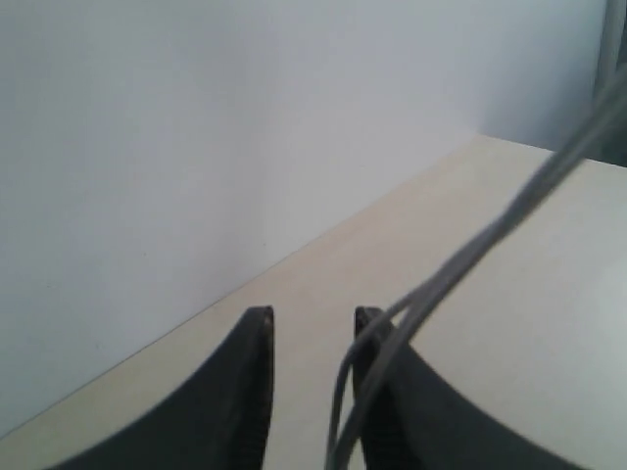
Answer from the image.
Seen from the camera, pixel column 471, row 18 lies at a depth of eight hundred twenty-eight millimetres.
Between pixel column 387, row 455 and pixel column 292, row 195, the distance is six hundred twelve millimetres.
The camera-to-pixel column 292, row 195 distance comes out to six hundred eighty-seven millimetres.
